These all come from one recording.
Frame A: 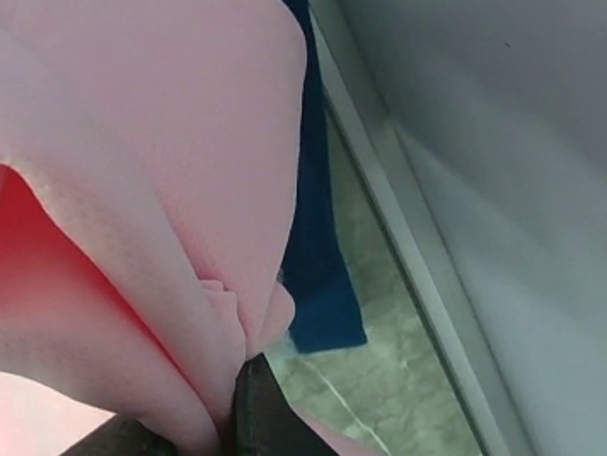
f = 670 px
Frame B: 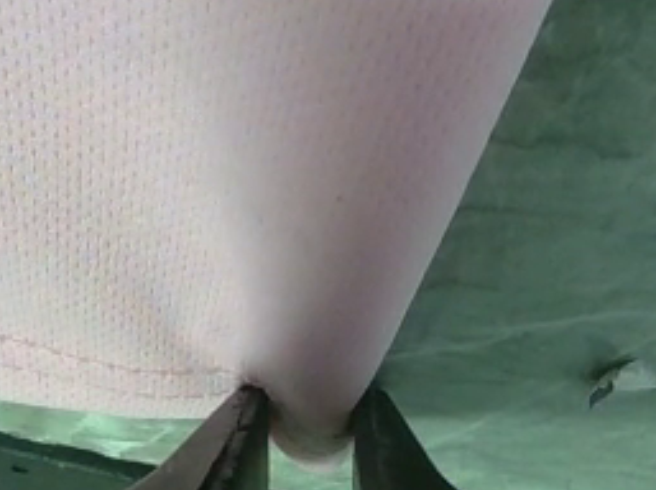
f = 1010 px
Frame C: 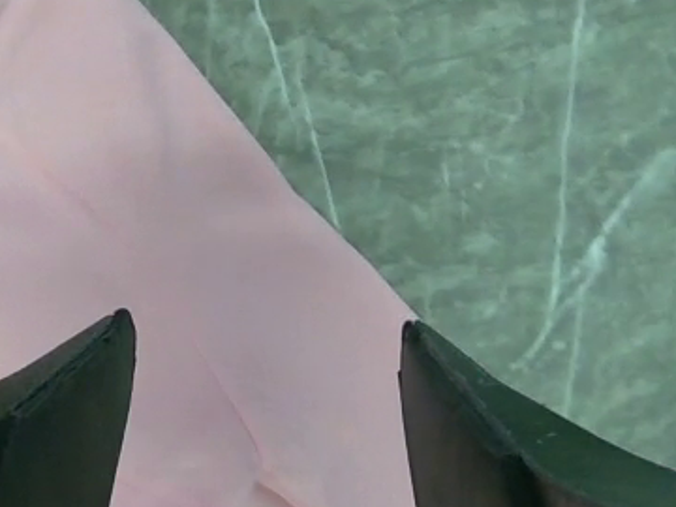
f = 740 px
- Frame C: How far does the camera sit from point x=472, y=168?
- 0.370 m
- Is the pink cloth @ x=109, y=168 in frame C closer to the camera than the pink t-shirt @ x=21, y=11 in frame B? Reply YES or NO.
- NO
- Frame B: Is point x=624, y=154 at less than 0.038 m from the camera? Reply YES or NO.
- NO
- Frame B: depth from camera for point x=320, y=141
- 0.094 m
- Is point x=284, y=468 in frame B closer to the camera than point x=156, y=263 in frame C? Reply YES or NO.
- YES
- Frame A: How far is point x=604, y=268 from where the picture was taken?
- 0.199 m
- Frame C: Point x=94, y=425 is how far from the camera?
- 0.121 m
